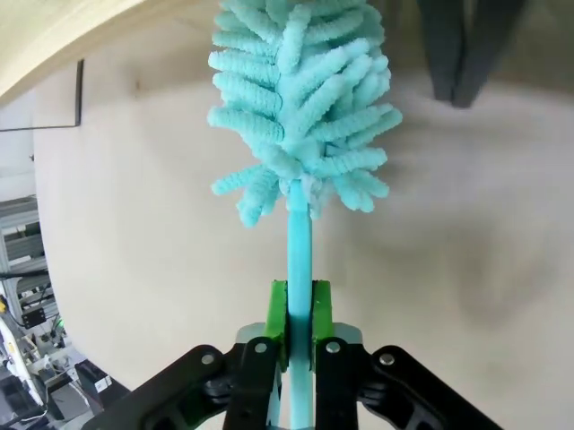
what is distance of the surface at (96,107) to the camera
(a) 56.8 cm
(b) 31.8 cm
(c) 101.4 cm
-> (b)
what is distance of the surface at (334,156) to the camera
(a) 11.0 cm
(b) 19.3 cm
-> (a)
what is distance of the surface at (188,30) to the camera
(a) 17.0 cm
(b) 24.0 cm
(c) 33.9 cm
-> (b)
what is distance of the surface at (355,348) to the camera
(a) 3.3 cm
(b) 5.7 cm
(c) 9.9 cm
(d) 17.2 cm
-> (c)
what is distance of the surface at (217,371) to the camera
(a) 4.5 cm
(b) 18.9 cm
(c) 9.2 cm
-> (c)
